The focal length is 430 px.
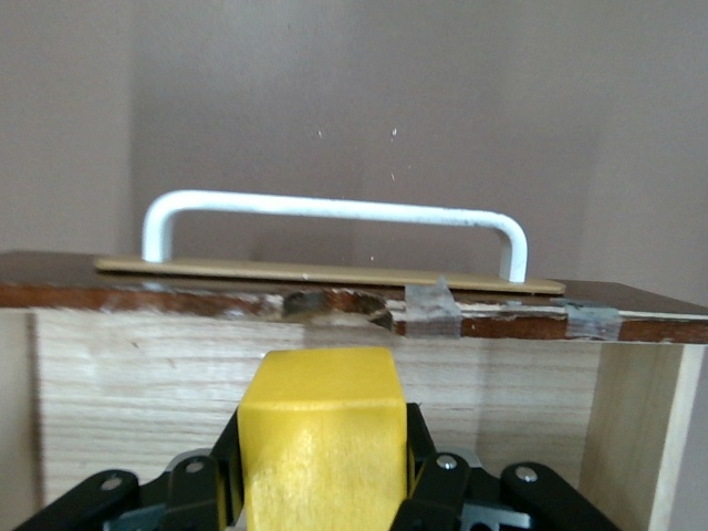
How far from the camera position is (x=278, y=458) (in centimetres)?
12.2

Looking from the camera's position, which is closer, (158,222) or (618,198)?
(158,222)

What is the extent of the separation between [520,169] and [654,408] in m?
0.20

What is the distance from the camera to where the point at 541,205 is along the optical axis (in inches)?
13.33

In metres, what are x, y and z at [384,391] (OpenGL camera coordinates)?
(0.008, -0.038, -0.130)

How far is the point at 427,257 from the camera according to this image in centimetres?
34.1

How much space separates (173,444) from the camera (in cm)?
22.4

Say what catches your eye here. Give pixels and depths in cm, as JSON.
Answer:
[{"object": "yellow block", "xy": [321, 437], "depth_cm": 12.2}, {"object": "handle", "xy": [332, 210], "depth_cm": 17.8}]

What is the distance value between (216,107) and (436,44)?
0.17 metres

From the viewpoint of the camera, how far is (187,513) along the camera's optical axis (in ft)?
0.30

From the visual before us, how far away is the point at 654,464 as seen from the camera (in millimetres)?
197

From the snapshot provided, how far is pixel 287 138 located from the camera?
31.4 centimetres

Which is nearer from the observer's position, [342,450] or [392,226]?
[342,450]

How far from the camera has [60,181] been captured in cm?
30.8

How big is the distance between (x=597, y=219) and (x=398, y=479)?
304 millimetres

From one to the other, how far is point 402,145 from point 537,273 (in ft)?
0.50

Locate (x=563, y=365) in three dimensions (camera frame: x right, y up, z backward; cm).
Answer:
(11.2, -5.3, -23.1)

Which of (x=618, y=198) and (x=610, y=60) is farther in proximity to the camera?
(x=618, y=198)
